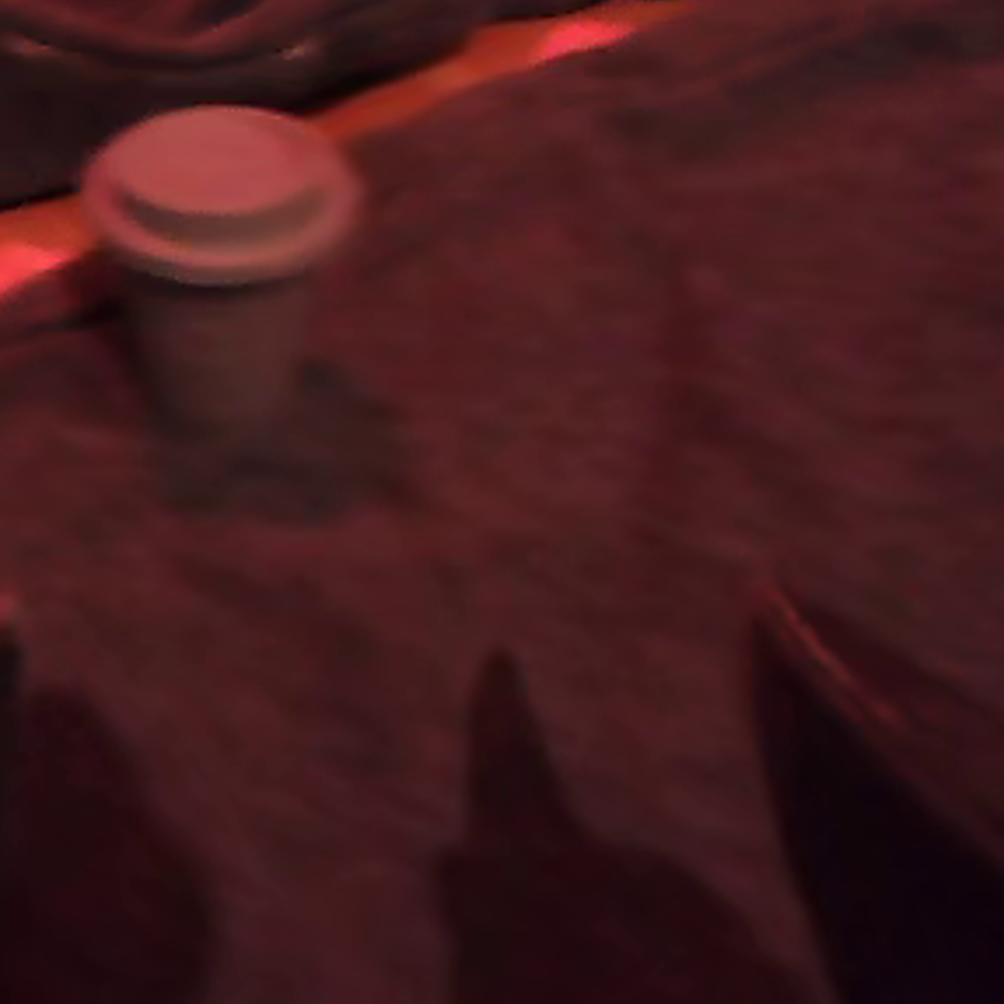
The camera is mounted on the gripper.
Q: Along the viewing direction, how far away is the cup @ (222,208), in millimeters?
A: Approx. 201 mm
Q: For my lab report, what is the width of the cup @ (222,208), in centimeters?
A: Approx. 3.2 cm
